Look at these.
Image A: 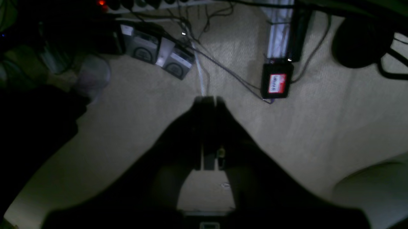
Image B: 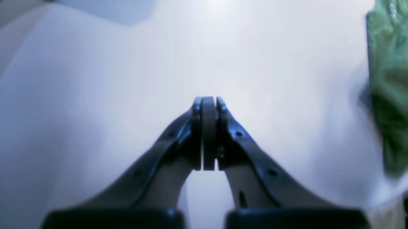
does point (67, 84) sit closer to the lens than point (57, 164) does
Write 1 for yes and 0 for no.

0

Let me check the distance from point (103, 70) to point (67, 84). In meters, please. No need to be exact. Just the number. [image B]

0.05

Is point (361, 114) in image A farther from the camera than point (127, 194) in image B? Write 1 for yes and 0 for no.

1

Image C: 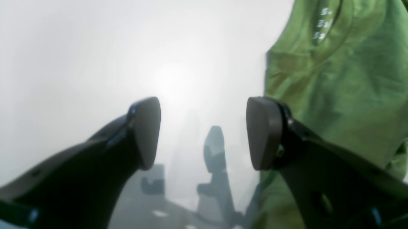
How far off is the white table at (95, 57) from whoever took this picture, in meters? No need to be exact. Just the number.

0.17

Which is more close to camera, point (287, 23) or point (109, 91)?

point (109, 91)

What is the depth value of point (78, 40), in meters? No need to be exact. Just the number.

0.17

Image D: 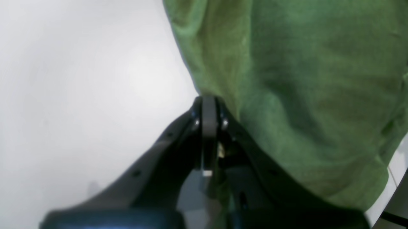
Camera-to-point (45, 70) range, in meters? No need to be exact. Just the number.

0.11

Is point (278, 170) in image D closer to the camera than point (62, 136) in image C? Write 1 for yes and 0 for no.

1

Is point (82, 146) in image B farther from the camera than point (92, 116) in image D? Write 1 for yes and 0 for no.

1

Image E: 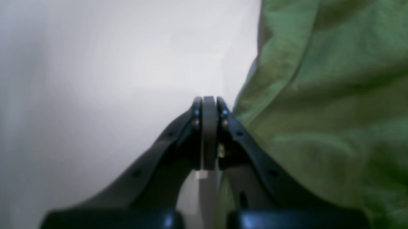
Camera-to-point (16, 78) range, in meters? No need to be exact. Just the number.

0.15

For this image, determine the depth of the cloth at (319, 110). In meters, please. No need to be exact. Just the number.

0.14

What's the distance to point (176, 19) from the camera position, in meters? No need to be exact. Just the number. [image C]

0.19

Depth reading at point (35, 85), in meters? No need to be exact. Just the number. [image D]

0.11

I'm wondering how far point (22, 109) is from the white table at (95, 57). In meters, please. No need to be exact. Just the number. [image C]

0.08

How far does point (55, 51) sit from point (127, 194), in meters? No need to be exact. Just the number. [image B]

0.32

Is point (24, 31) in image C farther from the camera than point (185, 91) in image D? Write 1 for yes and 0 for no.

1

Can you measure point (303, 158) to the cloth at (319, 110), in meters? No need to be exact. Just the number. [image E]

0.04

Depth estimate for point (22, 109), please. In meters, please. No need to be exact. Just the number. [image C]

0.15

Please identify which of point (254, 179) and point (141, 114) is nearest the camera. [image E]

point (254, 179)

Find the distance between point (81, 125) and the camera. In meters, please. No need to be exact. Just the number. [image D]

0.12

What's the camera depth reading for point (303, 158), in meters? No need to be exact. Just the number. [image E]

0.13

